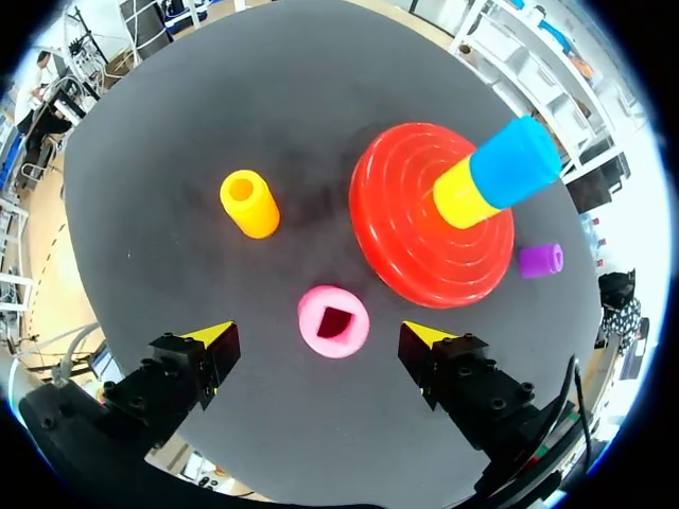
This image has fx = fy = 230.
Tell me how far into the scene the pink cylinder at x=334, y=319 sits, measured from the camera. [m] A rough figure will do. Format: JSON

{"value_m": 0.11}

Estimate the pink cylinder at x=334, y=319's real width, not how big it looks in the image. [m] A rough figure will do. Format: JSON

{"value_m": 0.03}

